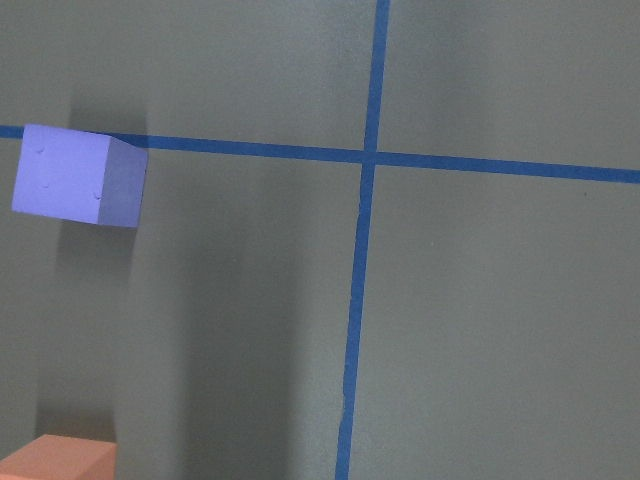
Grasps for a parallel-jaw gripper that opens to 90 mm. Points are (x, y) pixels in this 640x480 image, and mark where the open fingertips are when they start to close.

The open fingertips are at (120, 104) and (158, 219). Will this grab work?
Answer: No

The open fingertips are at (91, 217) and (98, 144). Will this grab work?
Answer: No

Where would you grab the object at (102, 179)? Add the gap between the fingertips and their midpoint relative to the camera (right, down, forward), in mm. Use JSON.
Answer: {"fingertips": [[79, 235], [94, 124]], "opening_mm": 82, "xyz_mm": [-170, -43, 337]}

